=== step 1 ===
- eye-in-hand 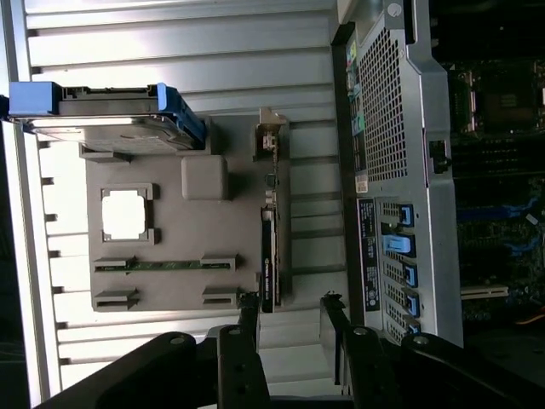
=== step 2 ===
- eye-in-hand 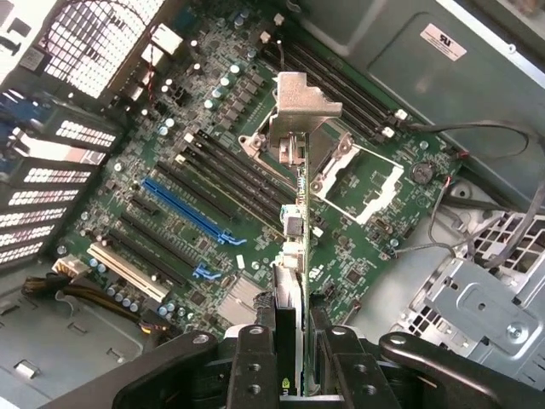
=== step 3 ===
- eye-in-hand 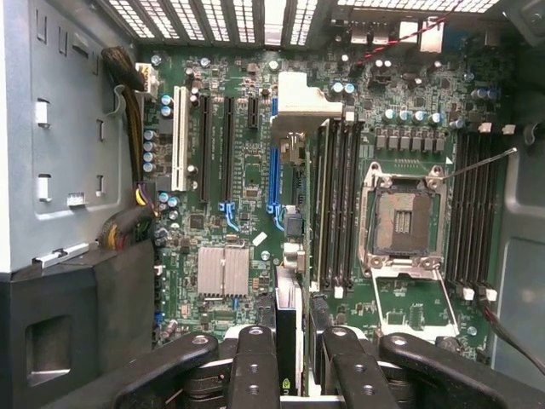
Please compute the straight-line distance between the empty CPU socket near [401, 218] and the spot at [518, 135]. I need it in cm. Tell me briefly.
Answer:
Just about 12.2 centimeters.
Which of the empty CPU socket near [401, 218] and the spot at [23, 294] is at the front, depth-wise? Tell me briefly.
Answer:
The spot at [23, 294] is the nearer one.
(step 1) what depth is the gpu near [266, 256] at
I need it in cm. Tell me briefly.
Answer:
Maybe 28.8 centimeters.
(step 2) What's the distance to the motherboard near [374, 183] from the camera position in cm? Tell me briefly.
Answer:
Around 33.3 centimeters.
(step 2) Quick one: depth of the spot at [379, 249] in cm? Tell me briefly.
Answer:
33.8 centimeters.
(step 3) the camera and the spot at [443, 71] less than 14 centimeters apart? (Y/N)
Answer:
N
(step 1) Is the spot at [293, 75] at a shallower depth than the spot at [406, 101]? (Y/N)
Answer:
N
